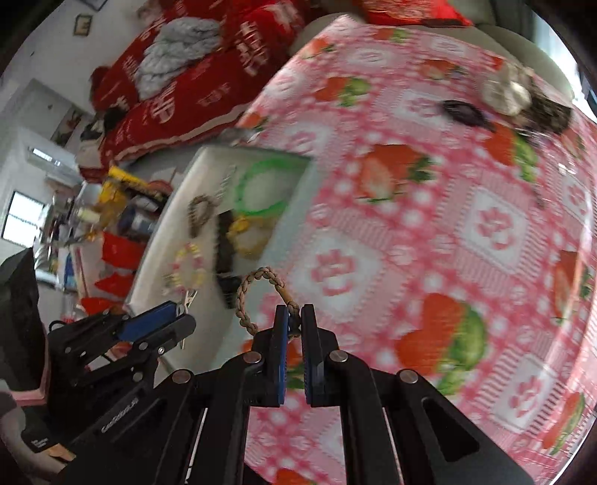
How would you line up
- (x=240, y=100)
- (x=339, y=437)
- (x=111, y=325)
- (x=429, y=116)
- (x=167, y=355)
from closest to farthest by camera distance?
(x=111, y=325) → (x=339, y=437) → (x=429, y=116) → (x=167, y=355) → (x=240, y=100)

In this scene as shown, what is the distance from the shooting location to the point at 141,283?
1.013ft

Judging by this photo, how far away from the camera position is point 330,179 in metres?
0.244

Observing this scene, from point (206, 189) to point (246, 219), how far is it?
0.371ft

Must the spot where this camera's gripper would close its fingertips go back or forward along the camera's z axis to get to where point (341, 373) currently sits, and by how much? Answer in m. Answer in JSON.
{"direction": "back", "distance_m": 0.057}

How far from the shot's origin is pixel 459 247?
170 mm

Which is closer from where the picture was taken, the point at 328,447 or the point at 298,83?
the point at 328,447

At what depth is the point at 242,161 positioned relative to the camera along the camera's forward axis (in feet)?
0.974

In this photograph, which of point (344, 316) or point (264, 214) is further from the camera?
point (264, 214)

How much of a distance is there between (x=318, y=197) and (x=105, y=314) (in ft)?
0.804

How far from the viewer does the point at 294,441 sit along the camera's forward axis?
18.4 centimetres

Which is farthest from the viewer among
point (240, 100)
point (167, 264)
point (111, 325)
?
point (240, 100)

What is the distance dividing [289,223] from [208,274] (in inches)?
4.90

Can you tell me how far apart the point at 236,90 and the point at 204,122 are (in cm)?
33.1

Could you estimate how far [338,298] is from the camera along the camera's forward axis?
208 millimetres

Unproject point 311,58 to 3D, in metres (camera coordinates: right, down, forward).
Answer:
(0.037, -0.385, 0.325)

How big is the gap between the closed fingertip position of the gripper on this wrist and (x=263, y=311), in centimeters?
11.4

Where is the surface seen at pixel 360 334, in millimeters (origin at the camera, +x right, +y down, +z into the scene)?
(61, 71, 191)

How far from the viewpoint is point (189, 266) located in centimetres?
29.1

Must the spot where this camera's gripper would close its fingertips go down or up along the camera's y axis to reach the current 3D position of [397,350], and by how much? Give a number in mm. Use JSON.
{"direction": "down", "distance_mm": 47}

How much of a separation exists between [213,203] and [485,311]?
13.40 inches

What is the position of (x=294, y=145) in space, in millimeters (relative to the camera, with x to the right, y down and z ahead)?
(3, -144, 280)

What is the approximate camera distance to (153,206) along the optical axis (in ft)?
2.240

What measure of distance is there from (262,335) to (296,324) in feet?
0.095

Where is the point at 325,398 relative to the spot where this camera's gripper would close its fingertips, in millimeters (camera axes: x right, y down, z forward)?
(10, 13, -62)

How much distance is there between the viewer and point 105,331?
131 millimetres

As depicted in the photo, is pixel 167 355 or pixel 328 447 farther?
pixel 167 355
